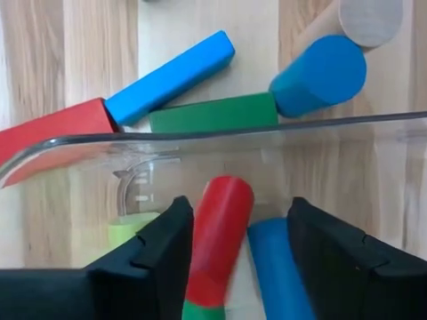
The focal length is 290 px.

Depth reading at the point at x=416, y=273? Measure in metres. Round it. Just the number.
0.05
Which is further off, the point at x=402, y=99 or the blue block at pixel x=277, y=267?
point at x=402, y=99
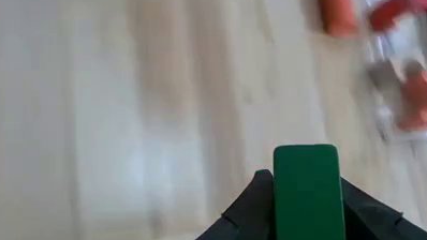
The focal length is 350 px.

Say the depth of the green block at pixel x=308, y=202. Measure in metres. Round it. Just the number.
0.08
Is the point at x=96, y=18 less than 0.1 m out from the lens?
No
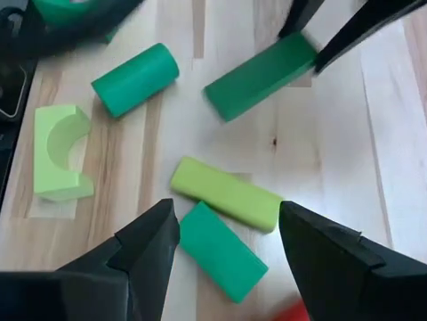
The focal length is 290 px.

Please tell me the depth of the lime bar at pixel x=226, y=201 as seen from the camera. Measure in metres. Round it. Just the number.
0.19
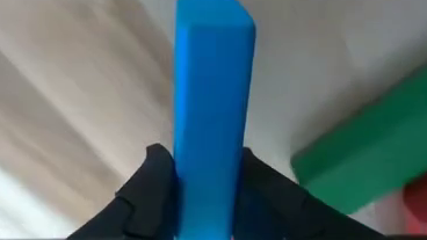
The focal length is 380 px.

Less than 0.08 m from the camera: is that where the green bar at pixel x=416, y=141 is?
No
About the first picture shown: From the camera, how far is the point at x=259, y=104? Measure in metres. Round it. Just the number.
0.17
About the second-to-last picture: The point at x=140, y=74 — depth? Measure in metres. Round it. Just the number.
0.21
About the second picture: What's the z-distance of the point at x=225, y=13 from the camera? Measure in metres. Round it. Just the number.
0.33
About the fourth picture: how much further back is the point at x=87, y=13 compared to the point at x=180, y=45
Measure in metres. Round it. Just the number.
0.03
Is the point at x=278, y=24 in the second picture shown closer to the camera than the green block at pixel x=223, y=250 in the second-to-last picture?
No
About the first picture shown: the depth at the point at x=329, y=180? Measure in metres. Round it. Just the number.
0.19
